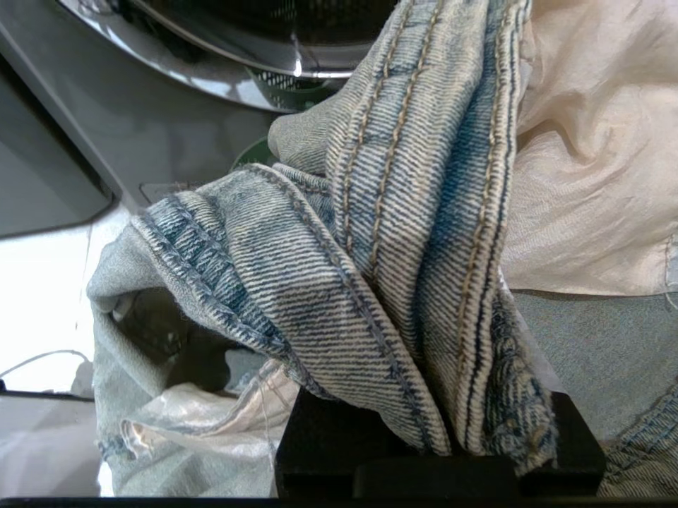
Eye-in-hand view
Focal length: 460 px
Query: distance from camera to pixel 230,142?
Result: 58.2cm.
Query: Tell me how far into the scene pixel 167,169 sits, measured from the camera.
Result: 63.3cm.
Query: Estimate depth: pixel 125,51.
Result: 44.5cm.
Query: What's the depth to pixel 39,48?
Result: 45.0cm.
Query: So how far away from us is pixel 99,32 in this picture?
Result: 42.6cm.
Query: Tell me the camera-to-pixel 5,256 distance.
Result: 78.3cm.
